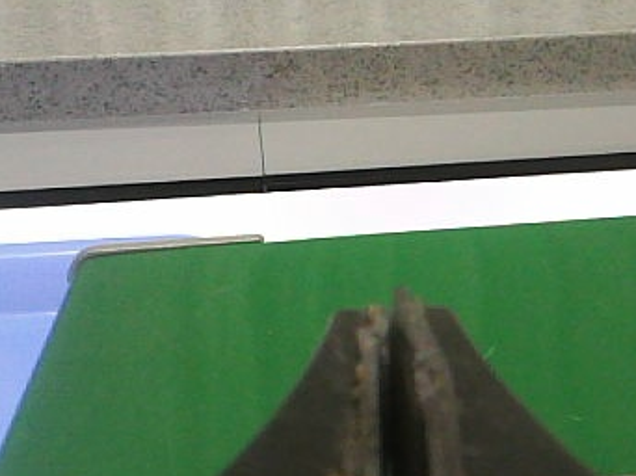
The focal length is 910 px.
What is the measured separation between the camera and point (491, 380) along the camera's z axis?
10.0 cm

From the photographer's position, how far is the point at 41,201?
59.7cm

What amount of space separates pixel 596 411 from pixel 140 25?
41.3 centimetres

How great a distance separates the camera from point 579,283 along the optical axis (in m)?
0.356

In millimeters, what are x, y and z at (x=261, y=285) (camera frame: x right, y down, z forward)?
(-23, 19, 371)

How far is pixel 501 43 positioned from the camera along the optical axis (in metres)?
0.536

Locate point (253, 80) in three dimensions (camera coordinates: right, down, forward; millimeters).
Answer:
(-39, -95, 549)

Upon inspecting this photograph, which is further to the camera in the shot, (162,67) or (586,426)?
(162,67)

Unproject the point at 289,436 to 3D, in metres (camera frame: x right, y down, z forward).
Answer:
(-0.003, 0.019, 0.090)

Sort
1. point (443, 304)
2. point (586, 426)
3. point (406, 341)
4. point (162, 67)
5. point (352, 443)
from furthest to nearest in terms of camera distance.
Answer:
point (162, 67) > point (443, 304) > point (586, 426) > point (406, 341) > point (352, 443)

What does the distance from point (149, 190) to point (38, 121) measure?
7.9cm

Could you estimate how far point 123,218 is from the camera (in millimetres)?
569

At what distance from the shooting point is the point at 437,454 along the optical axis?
8.7cm

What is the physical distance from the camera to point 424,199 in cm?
56.2

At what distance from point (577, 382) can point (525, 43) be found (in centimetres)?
28.6

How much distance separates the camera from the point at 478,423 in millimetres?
91

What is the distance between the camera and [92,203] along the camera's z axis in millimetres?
600

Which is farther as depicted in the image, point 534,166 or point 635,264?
point 534,166

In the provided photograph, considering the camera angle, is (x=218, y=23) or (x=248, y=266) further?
(x=218, y=23)

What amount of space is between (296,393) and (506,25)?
0.495m

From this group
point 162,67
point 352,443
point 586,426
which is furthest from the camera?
point 162,67

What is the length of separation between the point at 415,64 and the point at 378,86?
0.088 feet

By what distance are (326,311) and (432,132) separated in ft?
0.820
